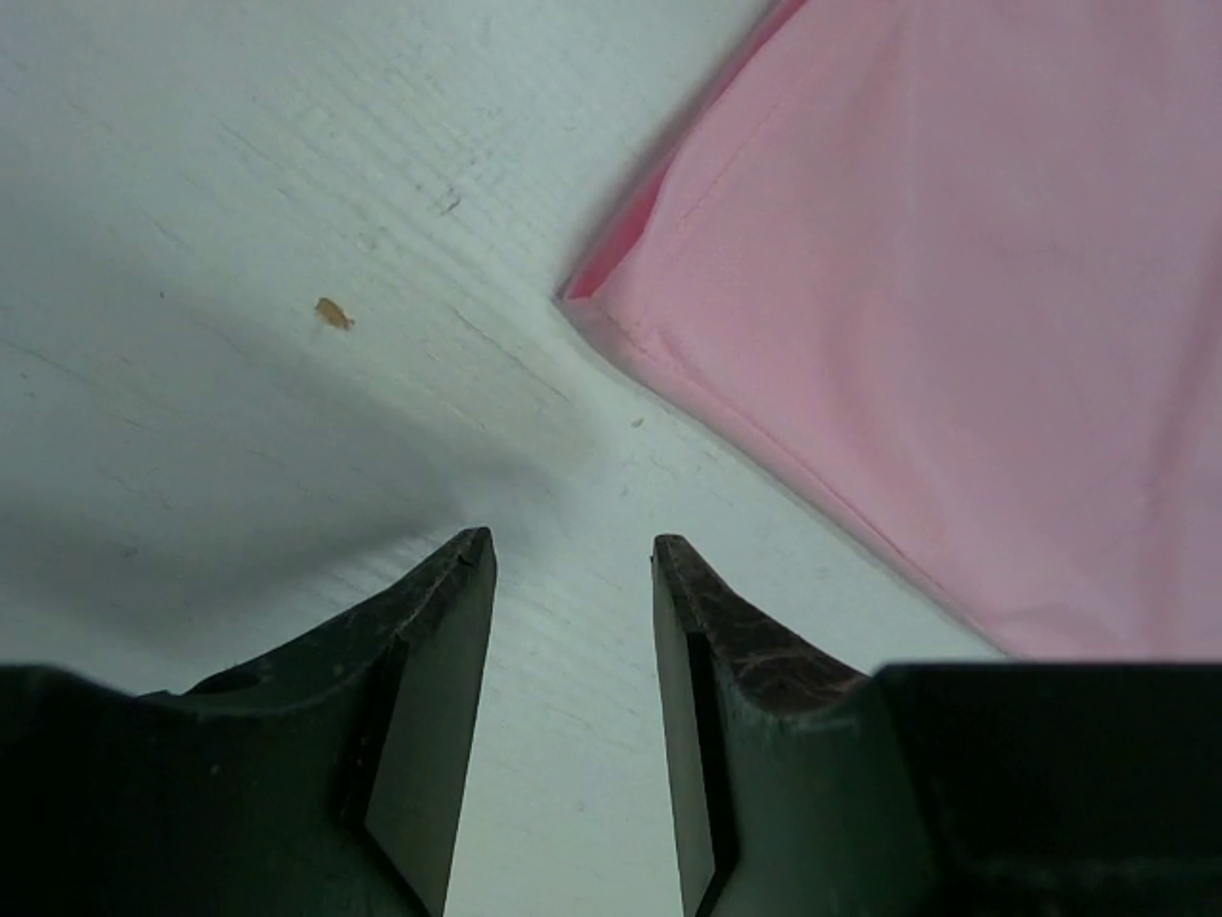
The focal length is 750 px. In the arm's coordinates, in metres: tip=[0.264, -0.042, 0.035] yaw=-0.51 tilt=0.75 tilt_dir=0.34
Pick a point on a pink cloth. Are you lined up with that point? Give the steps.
Pink cloth: at (919, 266)
Where the gripper would land if it went straight down: (521, 512)
Gap right in the image ≈ 0.115 m
Gap up in the image ≈ 0.048 m
Image right, in the arm's axes = (cos(yaw), sin(yaw)) = (cos(-0.51), sin(-0.51)) = (0.873, -0.488)
Image up, in the arm's axes = (-sin(yaw), cos(yaw)) = (0.488, 0.873)
Move = gap right * image right + gap up * image up = 0.115 * (0.873, -0.488) + 0.048 * (0.488, 0.873) = (0.124, -0.014) m
Target = tip + move = (0.264, -0.042) + (0.124, -0.014) = (0.388, -0.056) m
Distance to move = sqrt(0.124^2 + (-0.014)^2) = 0.125 m
Lined up (within 0.02 m)? 0.125 >= 0.02, so no
